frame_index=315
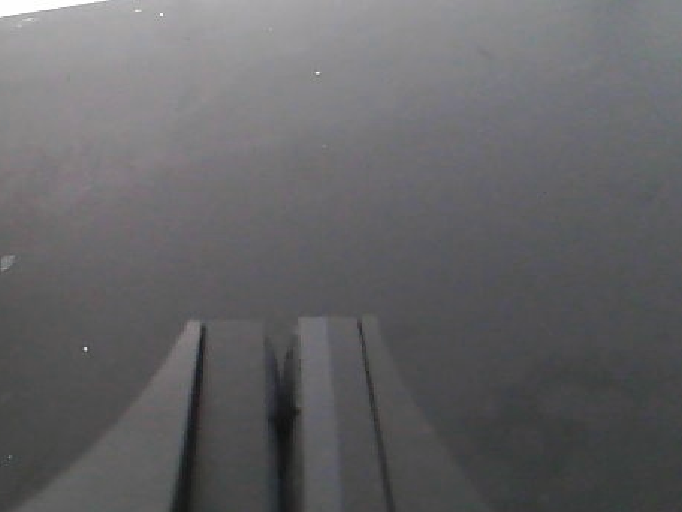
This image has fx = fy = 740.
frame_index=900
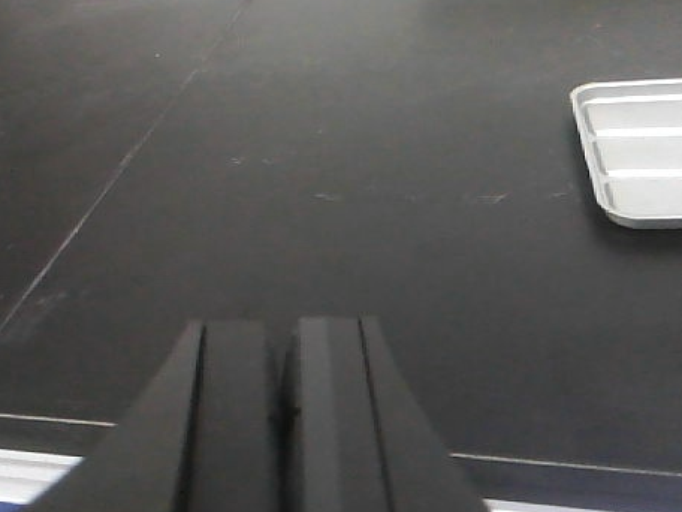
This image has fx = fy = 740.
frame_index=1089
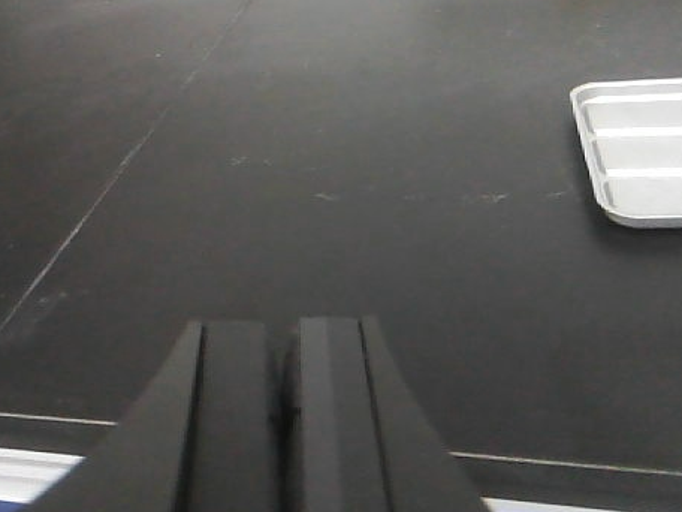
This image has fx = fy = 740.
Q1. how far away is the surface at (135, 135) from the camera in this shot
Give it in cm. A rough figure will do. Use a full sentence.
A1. Judging by eye, the surface at (135, 135) is 52 cm from the camera.

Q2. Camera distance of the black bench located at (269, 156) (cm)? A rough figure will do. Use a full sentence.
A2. The black bench located at (269, 156) lies at roughly 47 cm from the camera.

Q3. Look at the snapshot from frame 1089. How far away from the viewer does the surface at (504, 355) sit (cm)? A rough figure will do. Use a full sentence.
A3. The camera is separated from the surface at (504, 355) by 32 cm.

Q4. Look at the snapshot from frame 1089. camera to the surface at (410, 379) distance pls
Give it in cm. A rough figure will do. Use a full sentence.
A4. In camera coordinates, the surface at (410, 379) has a depth of 31 cm.

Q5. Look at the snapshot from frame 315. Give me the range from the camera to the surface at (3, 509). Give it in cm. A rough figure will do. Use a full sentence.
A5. The surface at (3, 509) has a depth from the camera of 28 cm.

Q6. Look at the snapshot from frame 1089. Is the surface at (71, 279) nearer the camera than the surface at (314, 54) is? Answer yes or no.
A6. Yes

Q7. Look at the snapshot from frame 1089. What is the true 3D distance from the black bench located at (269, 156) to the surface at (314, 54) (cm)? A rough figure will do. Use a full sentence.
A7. The distance from the black bench located at (269, 156) to the surface at (314, 54) is 16 cm.

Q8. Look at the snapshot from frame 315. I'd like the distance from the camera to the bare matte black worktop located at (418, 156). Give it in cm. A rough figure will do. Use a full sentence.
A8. Measured from the camera, the bare matte black worktop located at (418, 156) is 44 cm away.

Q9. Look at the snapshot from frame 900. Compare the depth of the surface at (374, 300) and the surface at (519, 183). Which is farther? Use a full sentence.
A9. Of the surface at (374, 300) and the surface at (519, 183), the more remote from the camera is the surface at (519, 183).

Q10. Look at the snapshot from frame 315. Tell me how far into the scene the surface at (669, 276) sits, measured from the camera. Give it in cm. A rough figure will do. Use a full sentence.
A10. The surface at (669, 276) sits 34 cm from the camera.

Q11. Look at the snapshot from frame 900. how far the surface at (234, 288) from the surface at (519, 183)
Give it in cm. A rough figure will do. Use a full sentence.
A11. From the surface at (234, 288) to the surface at (519, 183) it is 17 cm.

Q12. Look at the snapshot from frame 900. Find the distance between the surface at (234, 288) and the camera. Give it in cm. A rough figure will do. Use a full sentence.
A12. The surface at (234, 288) lies at roughly 37 cm from the camera.

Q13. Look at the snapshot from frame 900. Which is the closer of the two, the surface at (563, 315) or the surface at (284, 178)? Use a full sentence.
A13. When the surface at (563, 315) and the surface at (284, 178) are compared by distance to the camera, the closer is the surface at (563, 315).

